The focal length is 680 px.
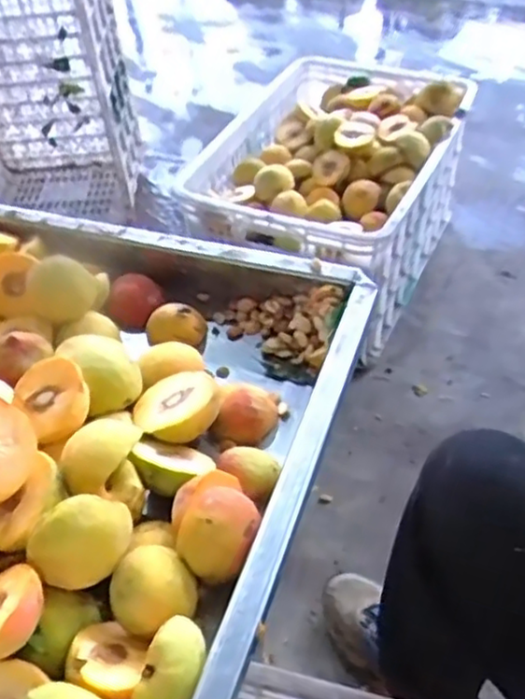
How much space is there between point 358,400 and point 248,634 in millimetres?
726

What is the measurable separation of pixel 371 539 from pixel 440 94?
798 mm

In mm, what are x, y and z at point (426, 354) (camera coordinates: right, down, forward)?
(282, 9, 1172)

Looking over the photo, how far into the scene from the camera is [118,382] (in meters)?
0.533

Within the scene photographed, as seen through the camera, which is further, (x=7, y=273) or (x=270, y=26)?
(x=270, y=26)

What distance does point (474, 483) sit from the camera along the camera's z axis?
45.8 cm

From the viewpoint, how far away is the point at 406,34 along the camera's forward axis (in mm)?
2468

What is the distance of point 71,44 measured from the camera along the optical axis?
144.1 centimetres

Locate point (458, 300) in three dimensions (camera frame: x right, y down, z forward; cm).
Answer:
(37.4, -9.2, 130.5)

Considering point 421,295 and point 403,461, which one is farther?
point 421,295

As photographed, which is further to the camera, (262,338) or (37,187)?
(37,187)

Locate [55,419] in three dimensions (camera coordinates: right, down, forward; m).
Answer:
(-0.150, 0.051, 0.487)

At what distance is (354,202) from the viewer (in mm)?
1081

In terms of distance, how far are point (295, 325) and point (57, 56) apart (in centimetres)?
113.3

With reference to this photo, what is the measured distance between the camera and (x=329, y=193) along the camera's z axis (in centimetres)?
108.8

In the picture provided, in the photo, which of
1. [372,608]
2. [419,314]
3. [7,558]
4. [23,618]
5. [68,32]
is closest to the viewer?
[23,618]

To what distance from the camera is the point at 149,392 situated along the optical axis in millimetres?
553

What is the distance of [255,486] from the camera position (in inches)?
19.60

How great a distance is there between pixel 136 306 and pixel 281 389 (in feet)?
0.547

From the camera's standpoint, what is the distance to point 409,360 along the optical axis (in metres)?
1.163

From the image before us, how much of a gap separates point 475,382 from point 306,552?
1.426ft

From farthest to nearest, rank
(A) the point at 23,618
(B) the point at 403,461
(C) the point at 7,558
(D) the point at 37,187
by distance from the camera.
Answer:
(D) the point at 37,187
(B) the point at 403,461
(C) the point at 7,558
(A) the point at 23,618

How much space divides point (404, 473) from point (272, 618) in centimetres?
29.8
